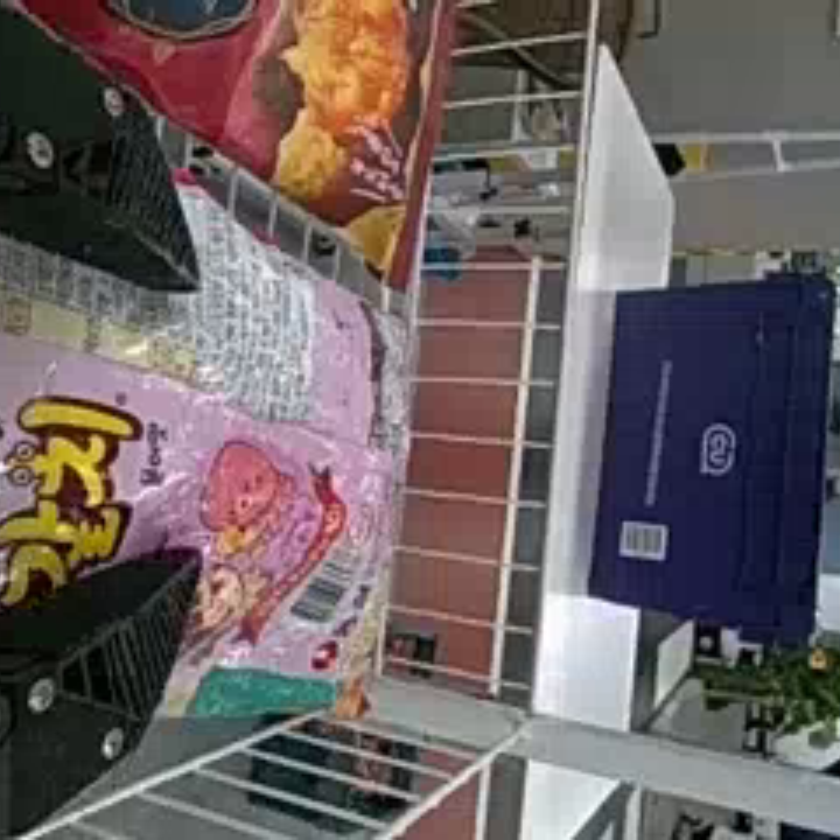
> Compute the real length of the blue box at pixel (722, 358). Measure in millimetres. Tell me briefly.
494 mm, roughly.
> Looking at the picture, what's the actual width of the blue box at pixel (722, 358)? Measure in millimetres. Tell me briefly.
Roughly 312 mm.
